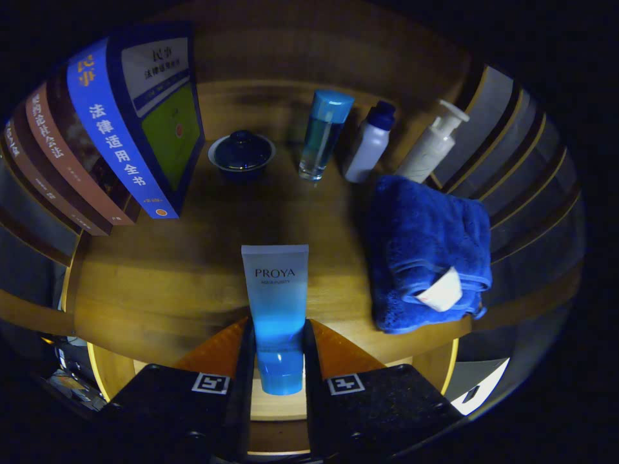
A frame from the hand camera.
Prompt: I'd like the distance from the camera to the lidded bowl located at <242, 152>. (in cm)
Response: 20.6 cm

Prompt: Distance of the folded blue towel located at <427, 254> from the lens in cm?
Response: 15.6 cm

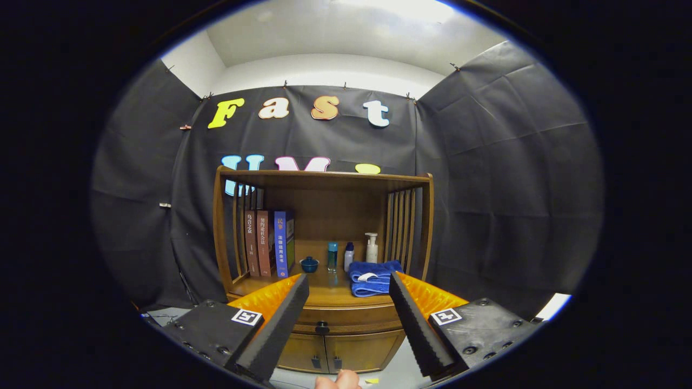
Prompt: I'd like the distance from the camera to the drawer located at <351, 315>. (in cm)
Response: 36.9 cm

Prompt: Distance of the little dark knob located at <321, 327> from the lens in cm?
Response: 35.5 cm

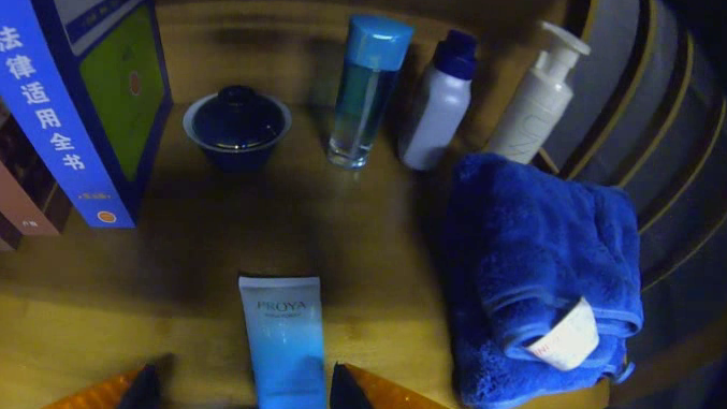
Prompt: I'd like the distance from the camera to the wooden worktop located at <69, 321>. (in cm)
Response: 14.4 cm

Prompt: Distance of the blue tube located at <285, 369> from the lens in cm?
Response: 14.9 cm

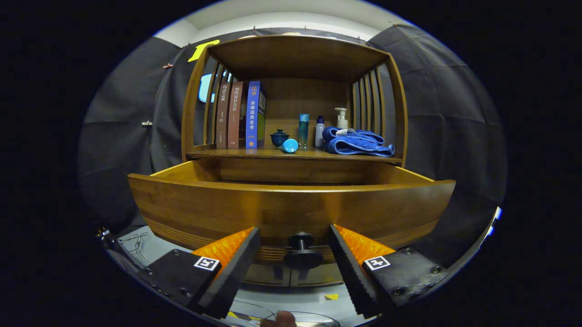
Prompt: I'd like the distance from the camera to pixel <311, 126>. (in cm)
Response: 60.7 cm

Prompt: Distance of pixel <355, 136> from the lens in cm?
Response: 34.6 cm

